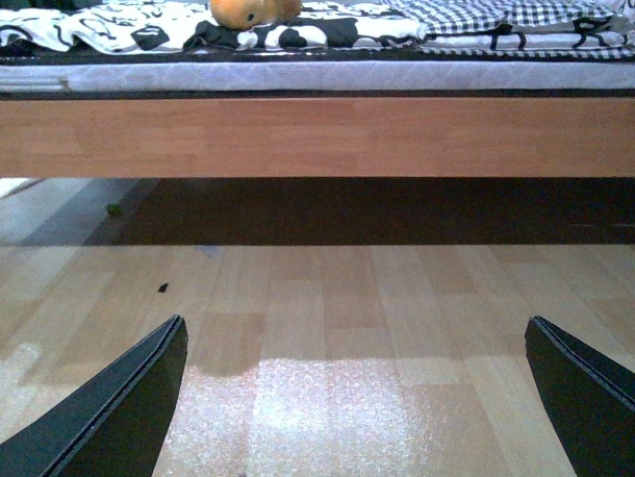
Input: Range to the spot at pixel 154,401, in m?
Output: Looks like 0.085 meters.
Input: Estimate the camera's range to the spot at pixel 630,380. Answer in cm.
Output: The spot at pixel 630,380 sits about 7.8 centimeters away.
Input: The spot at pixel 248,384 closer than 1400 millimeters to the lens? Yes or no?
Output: yes
